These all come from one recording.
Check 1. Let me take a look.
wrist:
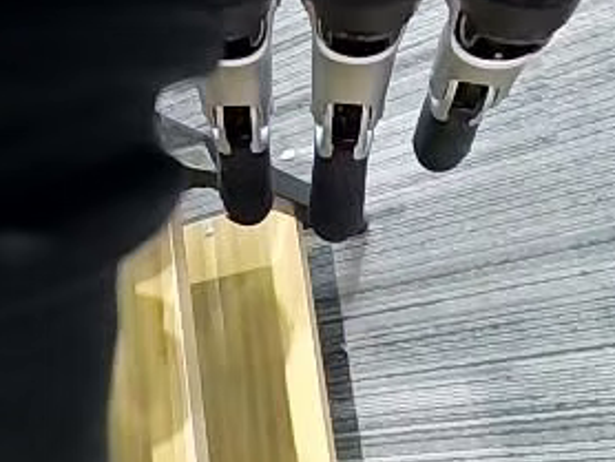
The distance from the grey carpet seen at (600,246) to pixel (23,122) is 0.551m.
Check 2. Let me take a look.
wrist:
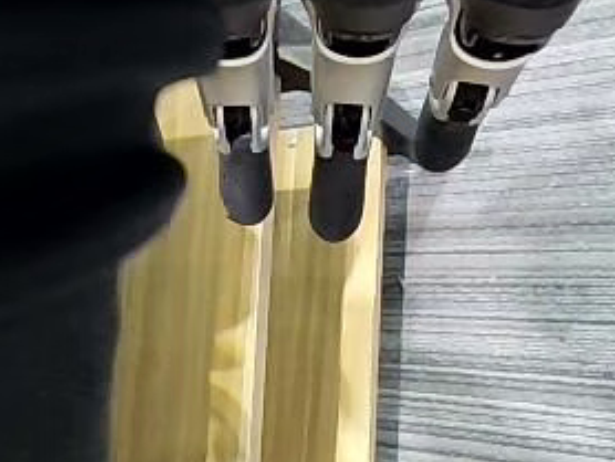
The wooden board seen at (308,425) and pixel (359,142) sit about 0.430m from each other.
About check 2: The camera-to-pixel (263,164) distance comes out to 0.157m.
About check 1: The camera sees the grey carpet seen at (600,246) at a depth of 0.534m.
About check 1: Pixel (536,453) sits 0.537m from the camera.
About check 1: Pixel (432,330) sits 0.589m from the camera.
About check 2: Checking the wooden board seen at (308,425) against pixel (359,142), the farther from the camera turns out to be the wooden board seen at (308,425).
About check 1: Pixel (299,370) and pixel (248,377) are 0.042m apart.
